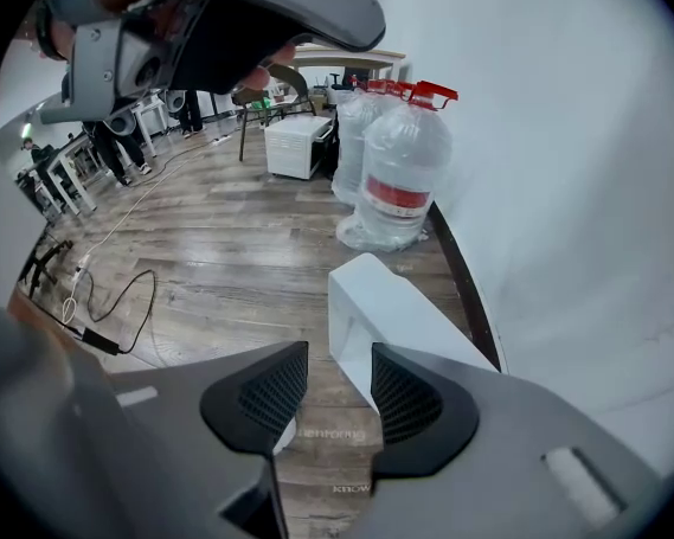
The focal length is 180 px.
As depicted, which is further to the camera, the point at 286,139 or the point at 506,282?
the point at 286,139

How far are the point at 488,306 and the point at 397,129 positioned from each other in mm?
539

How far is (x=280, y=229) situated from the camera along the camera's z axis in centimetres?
68.2

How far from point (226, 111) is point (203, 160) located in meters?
2.421

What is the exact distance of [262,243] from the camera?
0.637 m

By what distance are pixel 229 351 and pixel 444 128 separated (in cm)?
81.5

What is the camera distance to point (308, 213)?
0.741 m

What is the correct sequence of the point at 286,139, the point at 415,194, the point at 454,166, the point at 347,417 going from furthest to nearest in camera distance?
the point at 286,139
the point at 454,166
the point at 415,194
the point at 347,417

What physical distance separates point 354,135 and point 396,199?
303 millimetres

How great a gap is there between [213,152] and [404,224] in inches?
67.76

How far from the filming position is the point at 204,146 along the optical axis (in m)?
1.343

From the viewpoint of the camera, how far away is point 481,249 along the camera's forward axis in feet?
1.482

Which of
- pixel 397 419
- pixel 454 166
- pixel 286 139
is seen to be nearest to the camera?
pixel 397 419

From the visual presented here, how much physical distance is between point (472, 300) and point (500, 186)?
1.133 ft

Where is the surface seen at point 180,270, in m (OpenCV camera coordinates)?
(-0.583, 0.013, 0.550)

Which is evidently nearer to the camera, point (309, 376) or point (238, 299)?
point (309, 376)

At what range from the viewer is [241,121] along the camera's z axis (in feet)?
6.214

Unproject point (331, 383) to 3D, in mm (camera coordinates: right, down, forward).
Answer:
(-15, 273, 396)

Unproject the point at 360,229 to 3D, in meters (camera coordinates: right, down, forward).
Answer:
(0.085, -0.144, 0.629)

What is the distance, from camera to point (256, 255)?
60.4 centimetres

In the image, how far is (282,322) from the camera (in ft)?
1.566

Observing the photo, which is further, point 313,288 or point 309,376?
point 313,288

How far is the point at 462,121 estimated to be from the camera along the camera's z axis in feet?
1.460
